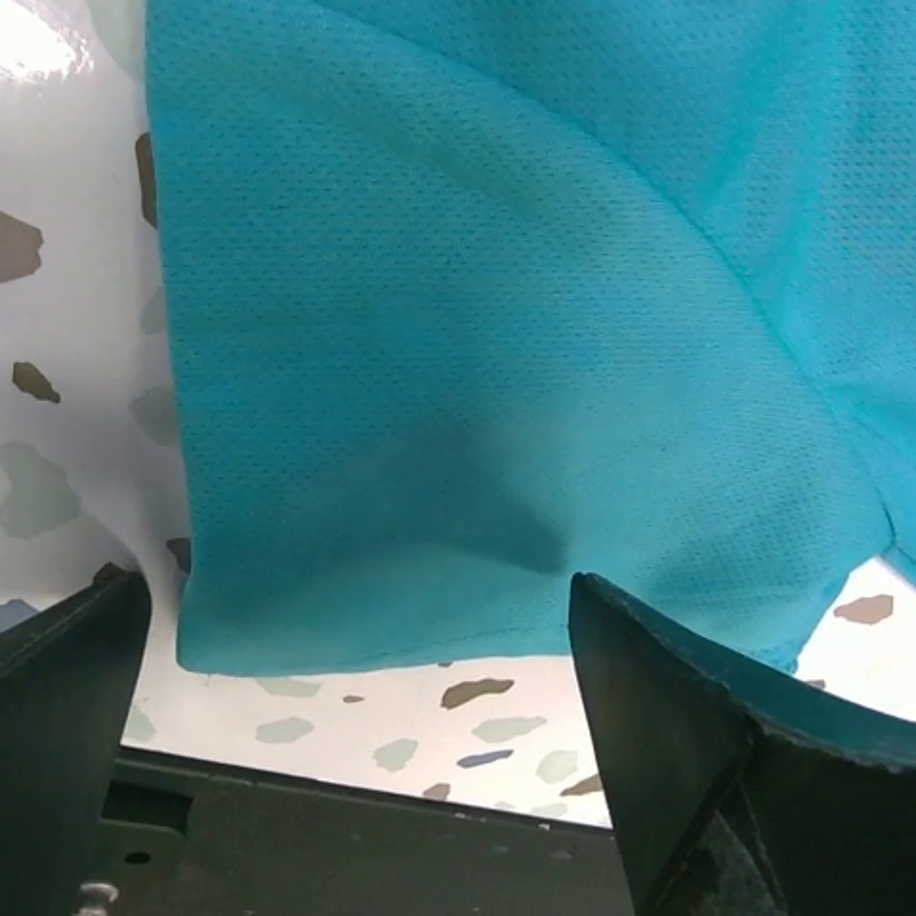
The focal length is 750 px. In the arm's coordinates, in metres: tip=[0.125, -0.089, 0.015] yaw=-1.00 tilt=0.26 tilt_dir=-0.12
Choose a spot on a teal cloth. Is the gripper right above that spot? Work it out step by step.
Teal cloth: at (556, 287)
Where the gripper would land: (353, 579)
Error right in the picture: about 0.036 m
Error up in the picture: about 0.059 m
Picture right, in the arm's axes = (cos(yaw), sin(yaw)) = (cos(-1.00), sin(-1.00)) = (0.540, -0.841)
Picture up, in the arm's axes = (-sin(yaw), cos(yaw)) = (0.841, 0.540)
Move = error right * picture right + error up * picture up = 0.036 * (0.540, -0.841) + 0.059 * (0.841, 0.540) = (0.069, 0.002) m
New position = tip + move = (0.125, -0.089) + (0.069, 0.002) = (0.194, -0.087) m
Length of the move = sqrt(0.069^2 + 0.002^2) = 0.069 m
Lined up (within 0.02 m)? 0.069 >= 0.02, so no
